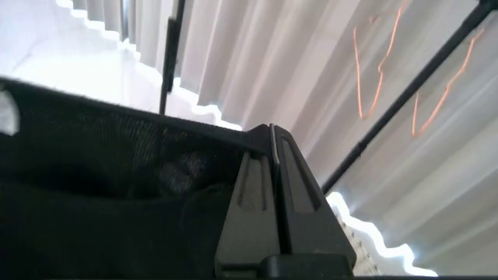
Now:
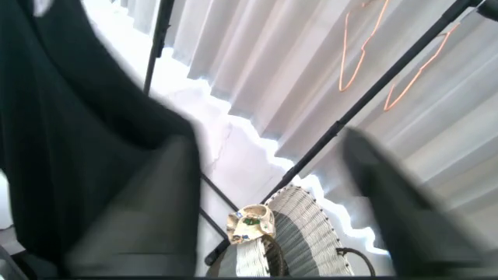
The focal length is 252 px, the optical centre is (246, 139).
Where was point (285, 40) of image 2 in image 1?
[292, 58]
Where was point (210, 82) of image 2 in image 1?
[220, 107]
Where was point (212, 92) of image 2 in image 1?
[222, 117]
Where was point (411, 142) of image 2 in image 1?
[439, 151]
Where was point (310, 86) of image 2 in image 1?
[323, 102]
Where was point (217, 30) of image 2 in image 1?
[222, 56]
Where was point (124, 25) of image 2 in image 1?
[132, 61]
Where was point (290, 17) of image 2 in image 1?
[295, 36]
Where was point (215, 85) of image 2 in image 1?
[225, 111]
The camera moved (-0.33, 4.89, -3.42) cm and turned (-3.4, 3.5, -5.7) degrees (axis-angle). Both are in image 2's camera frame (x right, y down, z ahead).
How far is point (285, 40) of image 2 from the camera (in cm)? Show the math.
Same point in image 1: (292, 58)
Lens distortion: small
Corrected for the turn = (292, 58) rotated by (3.4, -3.5, 5.7) degrees = (286, 46)
Disparity in y = 46 - 40 = 6 px, too small to triangulate
Depth by eye ~ 123.4 cm
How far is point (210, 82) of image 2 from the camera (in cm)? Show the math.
Same point in image 1: (220, 107)
Lens distortion: small
Corrected for the turn = (220, 107) rotated by (3.4, -3.5, 5.7) degrees = (208, 88)
Disparity in y = 88 - 82 = 6 px, too small to triangulate
Depth by eye ~ 159.8 cm
